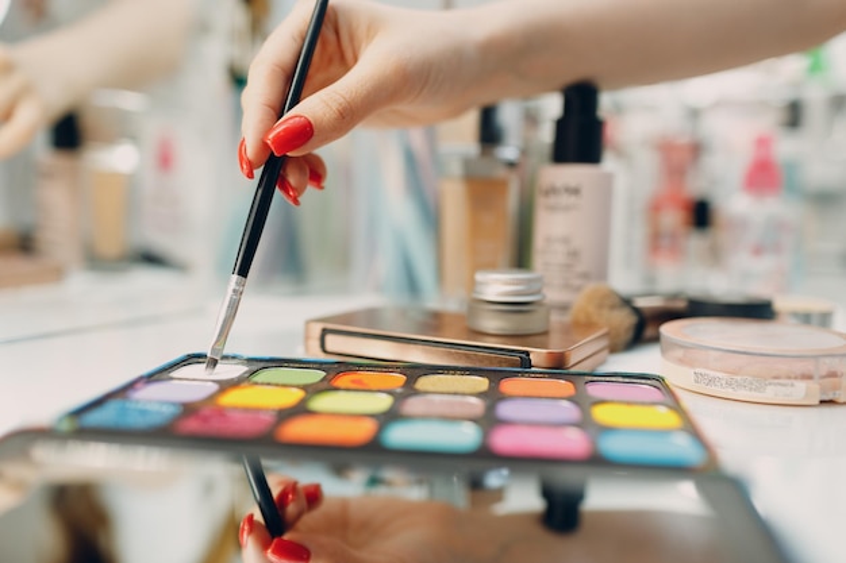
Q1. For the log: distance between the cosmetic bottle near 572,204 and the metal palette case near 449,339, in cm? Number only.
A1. 13

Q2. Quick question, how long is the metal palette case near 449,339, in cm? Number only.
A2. 12

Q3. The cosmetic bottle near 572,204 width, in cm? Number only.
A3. 4

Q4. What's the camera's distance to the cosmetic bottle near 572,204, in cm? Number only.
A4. 51

